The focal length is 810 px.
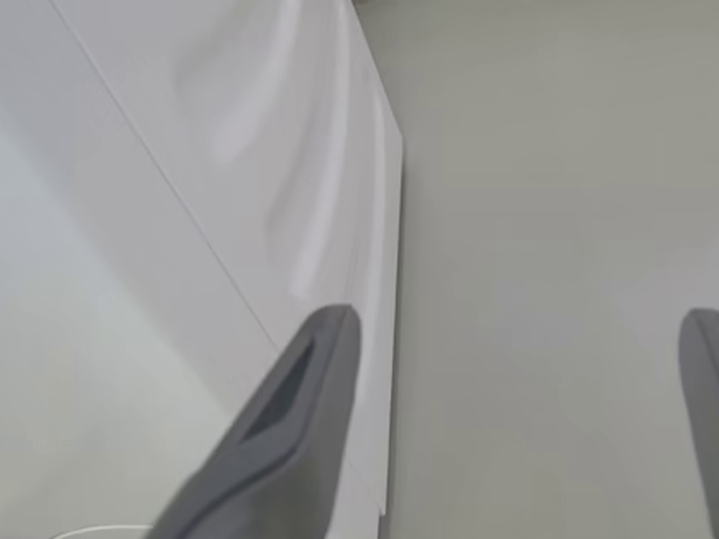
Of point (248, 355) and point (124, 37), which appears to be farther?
point (248, 355)

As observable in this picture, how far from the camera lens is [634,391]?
1.642ft

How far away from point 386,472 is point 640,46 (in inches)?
20.02

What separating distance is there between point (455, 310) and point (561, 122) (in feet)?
0.787

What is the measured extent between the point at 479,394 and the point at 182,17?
311mm

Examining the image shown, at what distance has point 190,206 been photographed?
33.5cm

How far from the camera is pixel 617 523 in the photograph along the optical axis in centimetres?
44.2

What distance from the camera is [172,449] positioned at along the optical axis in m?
0.353

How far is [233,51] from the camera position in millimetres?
411

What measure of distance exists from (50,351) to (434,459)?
11.08 inches

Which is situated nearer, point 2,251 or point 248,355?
point 2,251

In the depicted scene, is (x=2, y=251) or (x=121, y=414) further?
(x=121, y=414)

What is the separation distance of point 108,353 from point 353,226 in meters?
0.268

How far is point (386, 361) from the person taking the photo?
570mm

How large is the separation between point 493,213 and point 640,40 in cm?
27.7

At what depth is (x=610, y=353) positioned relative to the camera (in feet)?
1.735

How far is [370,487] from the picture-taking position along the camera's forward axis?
18.84 inches

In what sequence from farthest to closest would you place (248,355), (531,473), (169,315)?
1. (531,473)
2. (248,355)
3. (169,315)

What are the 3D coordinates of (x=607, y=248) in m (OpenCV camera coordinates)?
(0.189, -0.016, 0.598)

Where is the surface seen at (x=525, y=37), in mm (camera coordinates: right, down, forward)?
(182, -256, 873)

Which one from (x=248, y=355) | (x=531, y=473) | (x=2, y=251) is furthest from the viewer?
(x=531, y=473)

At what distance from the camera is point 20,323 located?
0.302 meters

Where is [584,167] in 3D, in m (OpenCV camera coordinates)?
(0.194, -0.088, 0.678)
